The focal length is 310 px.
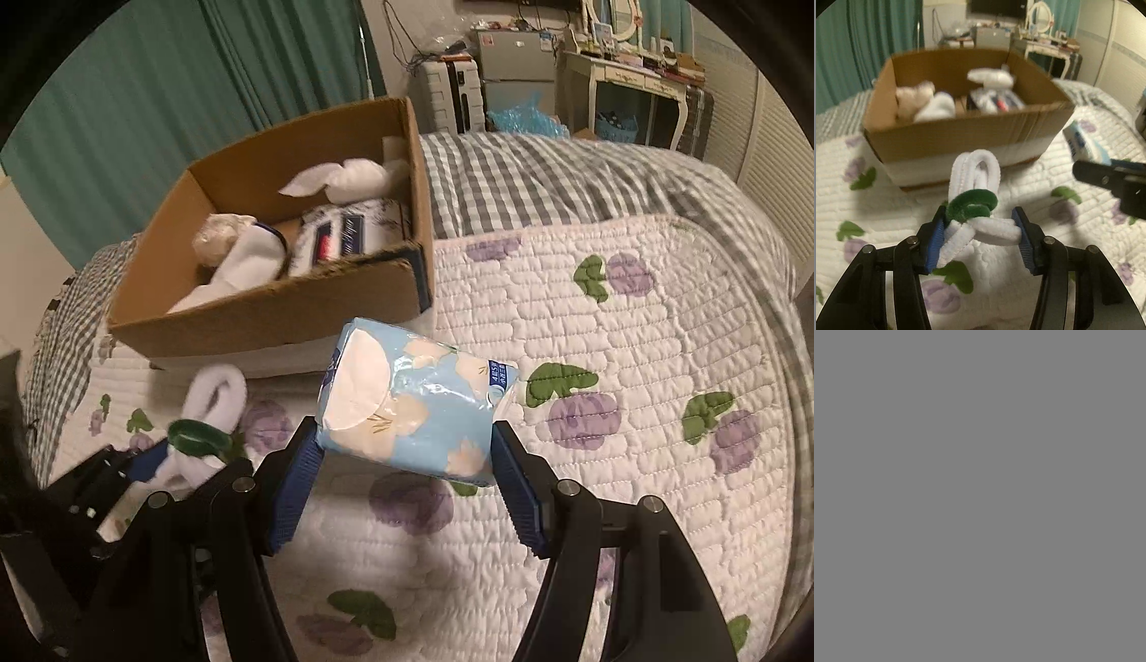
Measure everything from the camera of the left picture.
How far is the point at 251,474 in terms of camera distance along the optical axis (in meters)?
0.074

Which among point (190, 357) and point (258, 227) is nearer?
point (190, 357)

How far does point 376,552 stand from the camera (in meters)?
0.149

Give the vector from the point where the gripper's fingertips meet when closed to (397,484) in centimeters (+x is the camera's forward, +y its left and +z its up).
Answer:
(4.0, 0.6, -4.6)

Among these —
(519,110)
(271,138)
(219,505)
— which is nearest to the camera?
(219,505)

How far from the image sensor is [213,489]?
2.60 inches

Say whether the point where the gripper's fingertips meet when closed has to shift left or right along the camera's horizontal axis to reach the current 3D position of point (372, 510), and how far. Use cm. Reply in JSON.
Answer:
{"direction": "left", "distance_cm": 2.1}

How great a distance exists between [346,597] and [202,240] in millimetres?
285

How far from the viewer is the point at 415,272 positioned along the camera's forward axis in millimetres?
128

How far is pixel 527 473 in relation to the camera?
0.257 feet

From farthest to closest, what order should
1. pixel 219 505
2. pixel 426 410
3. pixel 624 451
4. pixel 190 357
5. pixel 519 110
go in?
1. pixel 519 110
2. pixel 190 357
3. pixel 624 451
4. pixel 426 410
5. pixel 219 505

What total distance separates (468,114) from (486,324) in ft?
5.173

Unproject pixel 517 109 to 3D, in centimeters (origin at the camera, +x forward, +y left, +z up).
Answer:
(105.0, -49.7, 103.2)

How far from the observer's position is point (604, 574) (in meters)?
0.109

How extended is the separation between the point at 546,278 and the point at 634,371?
0.096m

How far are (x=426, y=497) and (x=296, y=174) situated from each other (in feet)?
0.928

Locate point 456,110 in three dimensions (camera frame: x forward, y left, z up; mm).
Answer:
(1260, -250, 1164)

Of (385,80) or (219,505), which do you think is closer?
(219,505)

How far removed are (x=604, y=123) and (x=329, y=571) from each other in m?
2.062

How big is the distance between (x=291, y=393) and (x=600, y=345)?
0.726ft

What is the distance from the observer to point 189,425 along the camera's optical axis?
0.448 ft

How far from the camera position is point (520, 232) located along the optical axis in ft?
0.798

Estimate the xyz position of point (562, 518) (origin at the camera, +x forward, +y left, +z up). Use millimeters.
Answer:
(63, -39, -44)

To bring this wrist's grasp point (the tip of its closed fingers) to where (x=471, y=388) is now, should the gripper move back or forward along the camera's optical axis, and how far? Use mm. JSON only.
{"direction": "back", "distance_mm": 19}

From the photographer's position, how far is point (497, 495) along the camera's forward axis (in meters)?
0.155

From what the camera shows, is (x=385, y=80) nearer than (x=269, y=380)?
No

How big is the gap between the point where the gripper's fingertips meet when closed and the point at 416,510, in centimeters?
6.6
